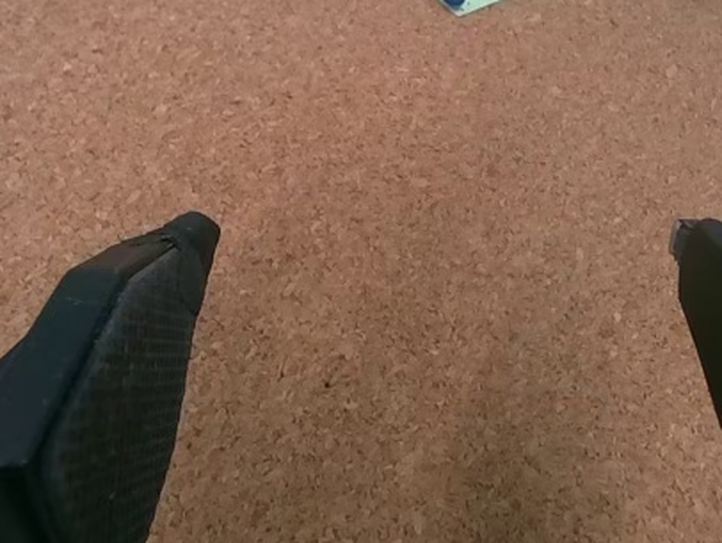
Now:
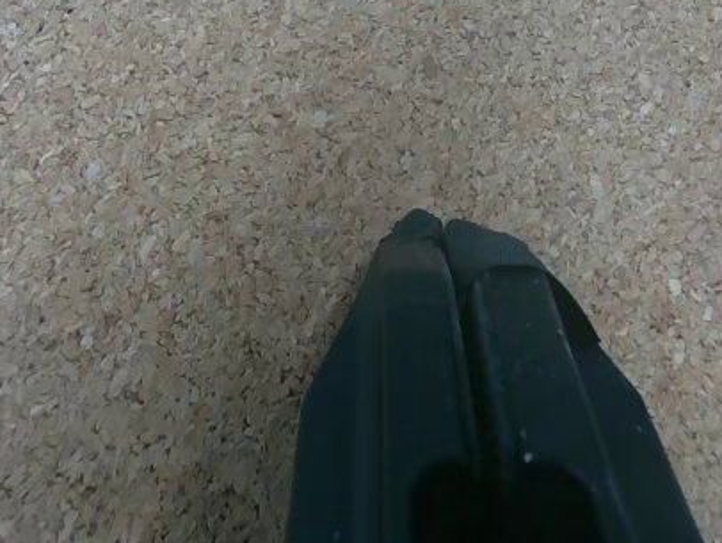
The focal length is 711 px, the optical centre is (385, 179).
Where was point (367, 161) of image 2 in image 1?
[447, 210]
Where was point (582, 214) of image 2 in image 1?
[568, 266]
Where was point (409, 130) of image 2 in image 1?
[474, 200]
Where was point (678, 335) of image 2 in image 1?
[615, 343]
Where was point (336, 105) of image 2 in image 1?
[433, 178]
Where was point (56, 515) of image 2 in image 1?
[243, 347]
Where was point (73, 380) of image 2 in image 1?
[263, 282]
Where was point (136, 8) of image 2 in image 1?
[327, 103]
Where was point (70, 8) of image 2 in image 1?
[290, 96]
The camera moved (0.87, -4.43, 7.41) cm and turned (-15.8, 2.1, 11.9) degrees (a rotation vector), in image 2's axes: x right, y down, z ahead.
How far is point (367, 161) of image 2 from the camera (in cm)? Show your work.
Same point in image 1: (447, 210)
Lens distortion: small
Without the rotation = (447, 210) rotated by (15.8, -2.1, -11.9) degrees = (407, 1)
Parallax in y = 1 - 161 = -160 px
Pixels from centre = 1 - 179 = -178 px
Depth = (focal length * move down - pixels from centre * move ahead) / parallax = (711 * (-4.43) - (-178) * 7.41) / (-160) = (-3149.73 - (-1318.98)) / (-160) = -1830.75 / (-160) = 11.4 cm
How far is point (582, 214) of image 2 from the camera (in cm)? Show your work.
Same point in image 1: (568, 266)
Lens distortion: small
Without the rotation = (568, 266) rotated by (15.8, -2.1, -11.9) degrees = (536, 33)
Parallax in y = 33 - 214 = -181 px
Pixels from centre = 33 - 179 = -146 px
Depth = (focal length * move down - pixels from centre * move ahead) / parallax = (711 * (-4.43) - (-146) * 7.41) / (-181) = (-3149.73 - (-1081.86)) / (-181) = -2067.87 / (-181) = 11.4 cm
